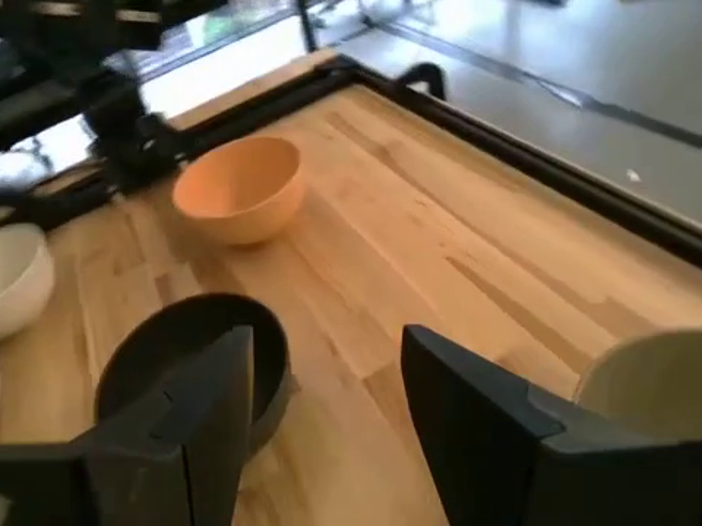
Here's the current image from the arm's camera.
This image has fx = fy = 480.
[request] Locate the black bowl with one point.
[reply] [174, 330]
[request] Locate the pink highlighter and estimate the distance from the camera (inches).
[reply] I'd need a view that shows the pink highlighter, and this one doesn't.
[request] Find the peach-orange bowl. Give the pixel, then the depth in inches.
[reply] [239, 187], 23 inches
